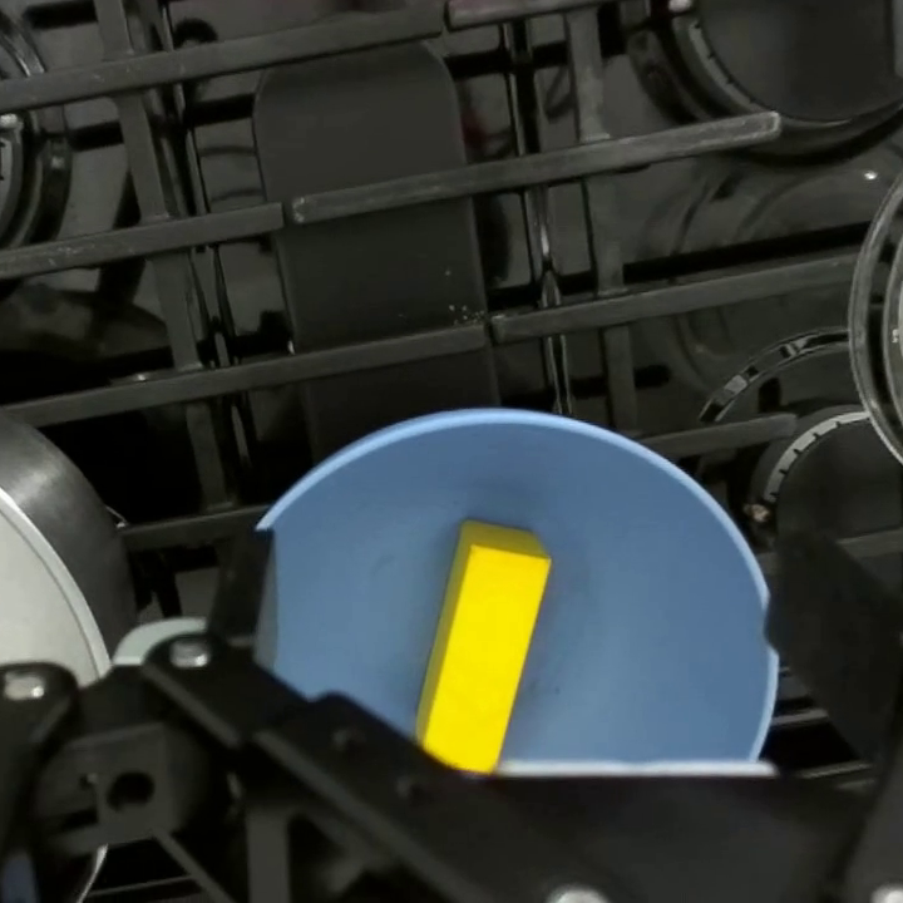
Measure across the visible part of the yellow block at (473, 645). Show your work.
Actual span ≈ 3.0 cm
Opposite edges: (436, 636), (526, 658)
Span in the image = √((526 - 436)² + (658 - 636)²) = 93 px
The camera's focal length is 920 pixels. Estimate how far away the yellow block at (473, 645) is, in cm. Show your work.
Depth = focal length · actual span / span in the image = 920 · 3.0 / 93 = 29.7 cm
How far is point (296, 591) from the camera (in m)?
0.329
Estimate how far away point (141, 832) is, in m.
0.117
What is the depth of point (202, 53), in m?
0.289
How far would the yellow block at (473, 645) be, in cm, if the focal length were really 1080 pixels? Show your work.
Depth = focal length · actual span / span in the image = 1080 · 3.0 / 93 = 34.8 cm
